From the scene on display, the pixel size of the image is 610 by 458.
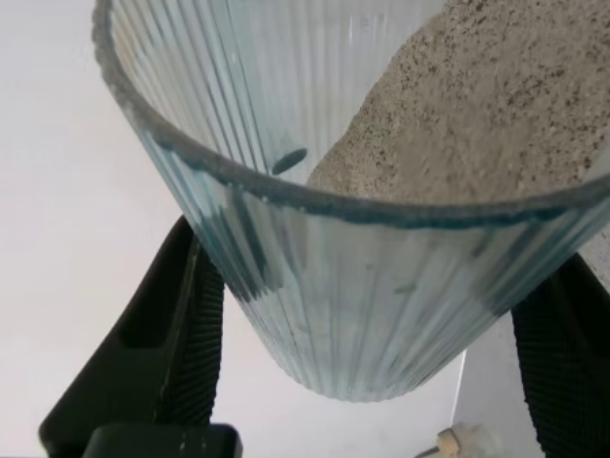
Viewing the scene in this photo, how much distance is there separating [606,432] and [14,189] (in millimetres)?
404

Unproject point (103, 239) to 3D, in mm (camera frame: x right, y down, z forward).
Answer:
(-183, 10, 407)

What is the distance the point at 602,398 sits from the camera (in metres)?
0.069

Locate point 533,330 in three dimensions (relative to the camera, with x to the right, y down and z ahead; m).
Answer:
(0.051, 0.023, 0.095)

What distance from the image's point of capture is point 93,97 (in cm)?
32.7

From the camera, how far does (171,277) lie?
0.093 meters

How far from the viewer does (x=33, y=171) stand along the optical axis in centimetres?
35.0

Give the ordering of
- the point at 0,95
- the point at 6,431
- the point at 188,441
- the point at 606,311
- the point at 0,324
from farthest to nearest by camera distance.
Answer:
the point at 6,431 → the point at 0,324 → the point at 0,95 → the point at 606,311 → the point at 188,441

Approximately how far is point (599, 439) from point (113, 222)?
39.6 centimetres

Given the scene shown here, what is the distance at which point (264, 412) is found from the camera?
65.4 centimetres

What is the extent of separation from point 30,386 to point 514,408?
59.9cm

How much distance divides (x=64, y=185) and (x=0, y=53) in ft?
0.348

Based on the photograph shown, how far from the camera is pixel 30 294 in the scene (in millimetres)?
423

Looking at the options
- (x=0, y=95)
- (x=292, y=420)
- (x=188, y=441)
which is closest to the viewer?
(x=188, y=441)

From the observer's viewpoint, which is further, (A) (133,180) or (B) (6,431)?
(B) (6,431)

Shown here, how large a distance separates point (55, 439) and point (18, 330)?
1.498 ft

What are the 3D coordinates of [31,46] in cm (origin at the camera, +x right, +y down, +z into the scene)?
(-17.9, -12.0, 29.6)

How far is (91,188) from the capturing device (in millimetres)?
372

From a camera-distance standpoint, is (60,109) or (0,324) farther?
(0,324)

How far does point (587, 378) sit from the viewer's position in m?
0.073

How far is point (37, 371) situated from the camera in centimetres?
48.8

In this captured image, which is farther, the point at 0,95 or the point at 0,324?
the point at 0,324

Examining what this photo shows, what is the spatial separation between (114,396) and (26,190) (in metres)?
0.349
